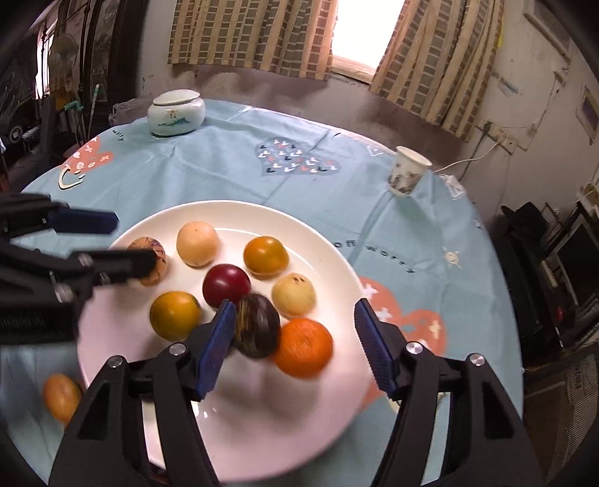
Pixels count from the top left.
**If you stretched a string from pixel (469, 225) straight to the red plum at (225, 286), how long would it be?
a: 45.4 cm b: 25.4 cm c: 14.2 cm d: 7.9 cm**
a

**Give the depth of pixel (408, 230) relative to the camera.
a: 14.3 cm b: 21.7 cm c: 33.1 cm d: 50.3 cm**
c

**What distance is the red plum at (225, 286) from the camera at?
a: 8.7 cm b: 16.9 cm**
b

**Give the depth of pixel (276, 117) relative to the camera.
a: 28.9 cm b: 54.1 cm**
b

**Work out which of pixel (183, 299) and pixel (301, 54) is closer to the camera.
a: pixel (183, 299) b: pixel (301, 54)**
a

**I'm trying to figure out if pixel (395, 262) or pixel (309, 402) is closer to the camera. Which?
a: pixel (309, 402) b: pixel (395, 262)**
a

**If I'm looking through this camera, how far away is pixel (469, 225)?
a: 63.6 cm b: 36.8 cm**
b

**Tell me how far it is between pixel (395, 262) and pixel (309, 402).
a: 9.5 cm b: 4.5 cm c: 20.2 cm d: 43.0 cm**
c

